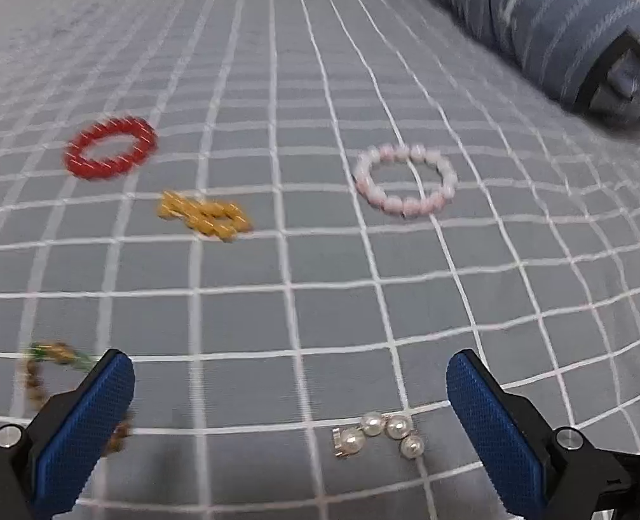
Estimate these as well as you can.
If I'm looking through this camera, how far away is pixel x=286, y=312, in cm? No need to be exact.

20cm

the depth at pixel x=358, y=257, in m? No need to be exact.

0.23m

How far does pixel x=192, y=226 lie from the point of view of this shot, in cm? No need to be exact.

22cm

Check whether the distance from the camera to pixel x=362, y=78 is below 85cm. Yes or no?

yes

